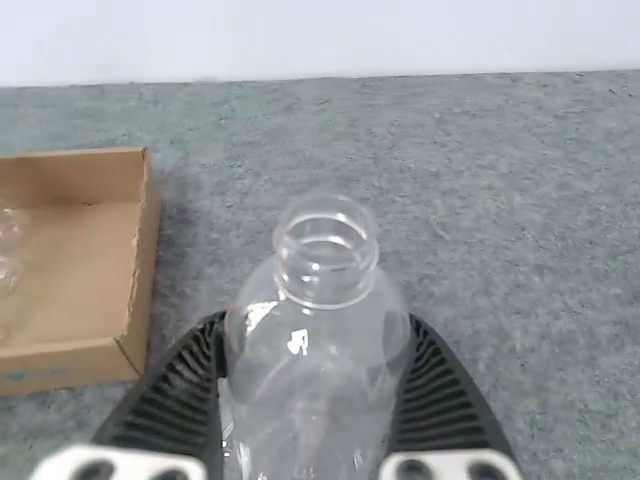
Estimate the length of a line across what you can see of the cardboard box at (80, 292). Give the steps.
Actual size ≈ 15.8 cm
Endpoints: (80, 151), (80, 384)
Size in the image = 384 − 151 = 233 px
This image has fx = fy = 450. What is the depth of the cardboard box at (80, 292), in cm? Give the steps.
Depth = focal length × actual size / size in the image = 450 × 15.8 / 233 = 30.5 cm
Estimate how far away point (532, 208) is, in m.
0.34
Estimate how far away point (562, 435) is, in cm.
25.2
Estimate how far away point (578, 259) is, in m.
0.32
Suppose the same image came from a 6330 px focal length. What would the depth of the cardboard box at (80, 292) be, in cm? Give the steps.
Depth = focal length × actual size / size in the image = 6330 × 15.8 / 233 = 429.2 cm
